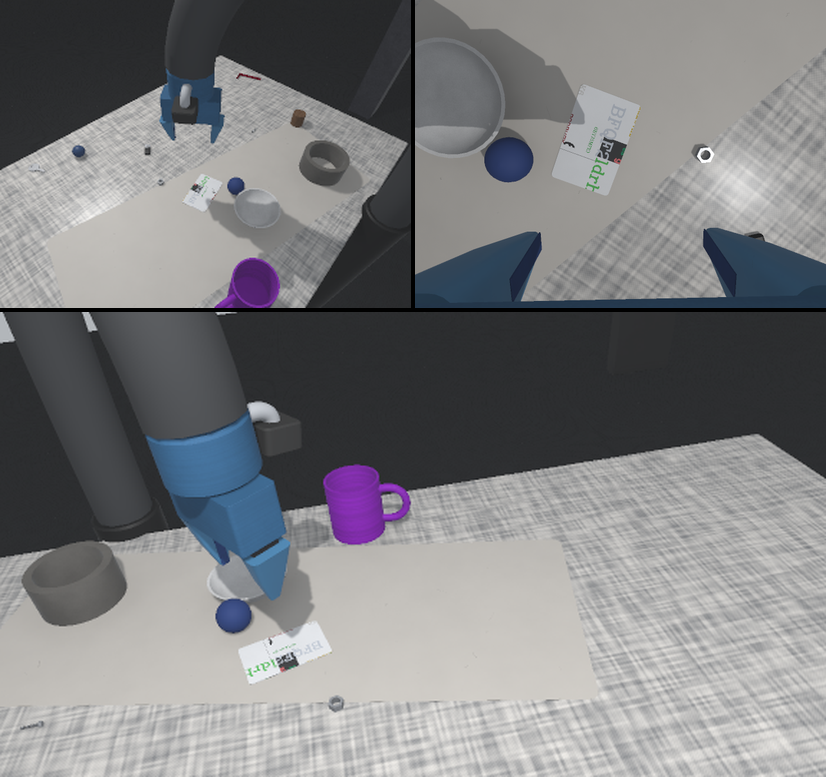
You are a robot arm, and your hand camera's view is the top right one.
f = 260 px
Specify the displacement of the fingertips to the nut, resolved along the gripper's left-right, up-down and forward-back axes. [millimeters]

75 right; 10 up; 120 forward

Specify the displacement of the fingertips to the bowl, resolved along the gripper's left-right, up-down and forward-back axes. [millimeters]

139 left; 60 up; 124 forward

Specify the displacement of the fingertips to the card, resolved along the gripper's left-right, up-down and forward-back axes. [millimeters]

22 left; 25 up; 125 forward

Specify the displacement of the fingertips to the ball, resolved along the gripper's left-right, up-down and forward-back axes. [millimeters]

84 left; 15 up; 92 forward

